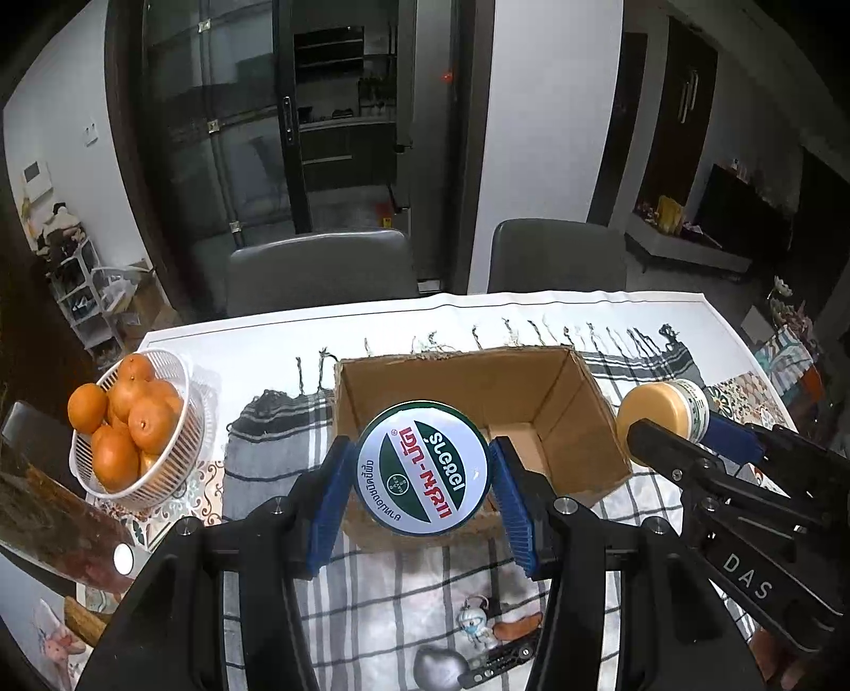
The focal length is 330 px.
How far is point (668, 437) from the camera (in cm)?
10.4
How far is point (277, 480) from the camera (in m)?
0.349
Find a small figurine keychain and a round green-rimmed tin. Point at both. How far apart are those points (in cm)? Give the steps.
Small figurine keychain: pixel (470, 617), depth ≈ 23.7 cm
Round green-rimmed tin: pixel (423, 466), depth ≈ 10.1 cm
Gap across the image ≈ 21.4 cm
Depth gap = 23.7 - 10.1 = 13.6 cm
Straight-line distance = √(gap across the image² + depth gap²) = √(21.4² + 13.6²) = 25.4 cm
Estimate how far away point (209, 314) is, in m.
1.549
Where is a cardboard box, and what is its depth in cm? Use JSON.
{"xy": [538, 397], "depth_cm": 35.8}
